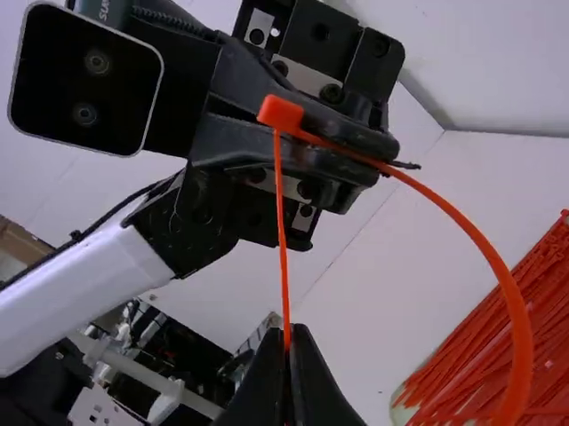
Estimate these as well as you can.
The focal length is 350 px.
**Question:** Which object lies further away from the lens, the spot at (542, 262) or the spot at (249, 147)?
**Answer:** the spot at (542, 262)

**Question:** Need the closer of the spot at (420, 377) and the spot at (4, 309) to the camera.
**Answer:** the spot at (4, 309)

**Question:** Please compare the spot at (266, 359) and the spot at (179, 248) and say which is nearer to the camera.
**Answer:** the spot at (266, 359)

